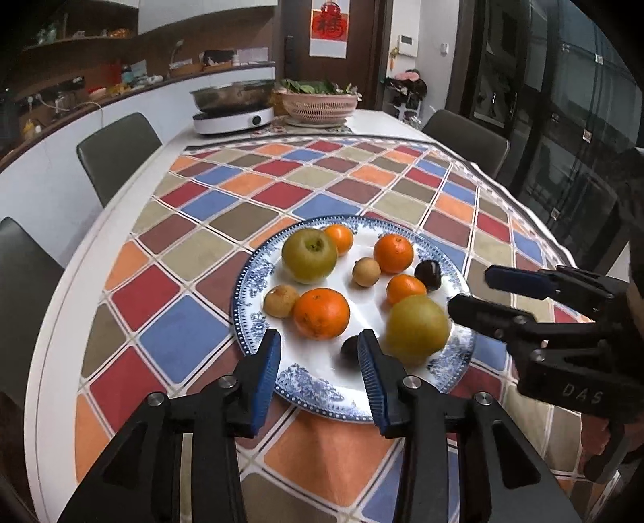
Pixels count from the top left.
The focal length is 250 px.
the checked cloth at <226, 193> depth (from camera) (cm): 33.8
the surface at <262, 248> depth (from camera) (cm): 23.8
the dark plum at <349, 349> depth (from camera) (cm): 16.5
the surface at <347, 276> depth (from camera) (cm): 23.1
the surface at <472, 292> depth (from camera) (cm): 22.7
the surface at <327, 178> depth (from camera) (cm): 38.0
